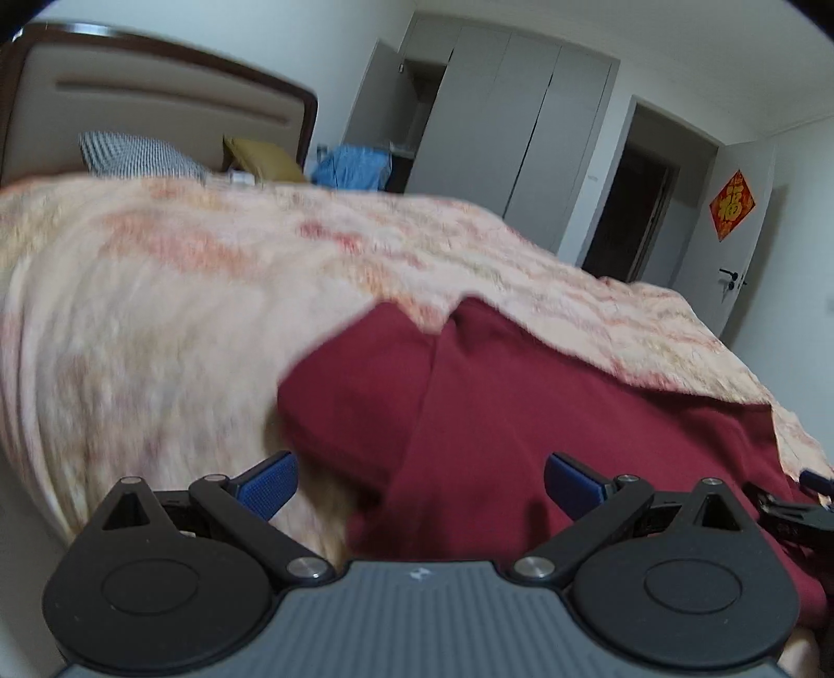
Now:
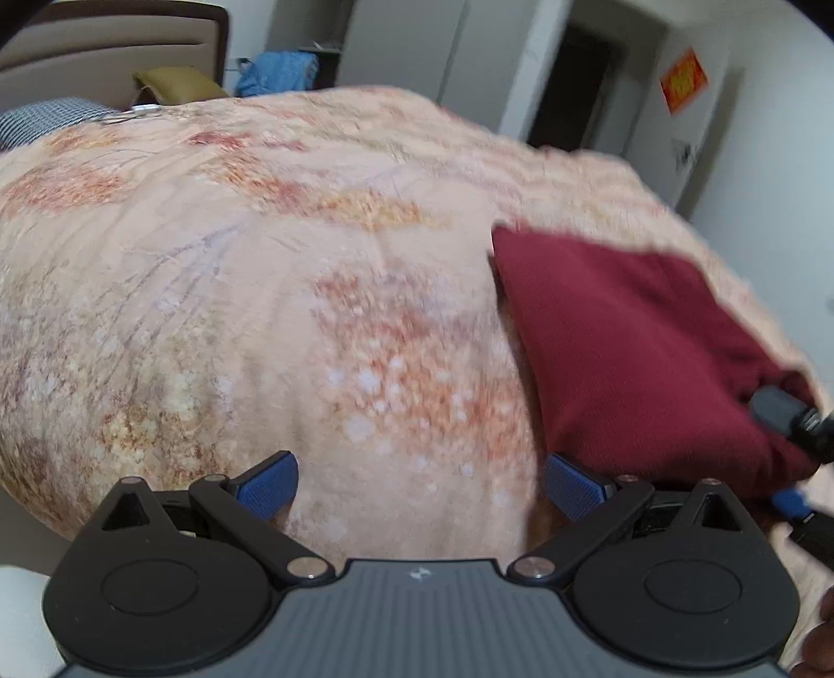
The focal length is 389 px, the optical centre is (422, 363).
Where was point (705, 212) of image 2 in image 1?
[747, 339]
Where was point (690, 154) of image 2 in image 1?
[737, 282]
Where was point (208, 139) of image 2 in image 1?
[319, 233]
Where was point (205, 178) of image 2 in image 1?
[348, 285]
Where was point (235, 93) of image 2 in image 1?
[311, 179]
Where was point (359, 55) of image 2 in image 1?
[431, 162]
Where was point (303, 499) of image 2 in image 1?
hidden
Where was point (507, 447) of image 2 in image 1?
hidden
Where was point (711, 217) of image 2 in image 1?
[753, 344]
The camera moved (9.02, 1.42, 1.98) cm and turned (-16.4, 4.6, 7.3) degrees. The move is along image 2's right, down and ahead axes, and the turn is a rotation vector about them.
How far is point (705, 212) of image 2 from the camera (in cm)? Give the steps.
Same point in image 1: (747, 339)
Lens distortion: too large to triangulate
Depth by eye ≈ 185.7 cm
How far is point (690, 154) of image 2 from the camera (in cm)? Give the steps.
Same point in image 1: (737, 282)
Lens distortion: too large to triangulate
Depth by eye ≈ 158.0 cm
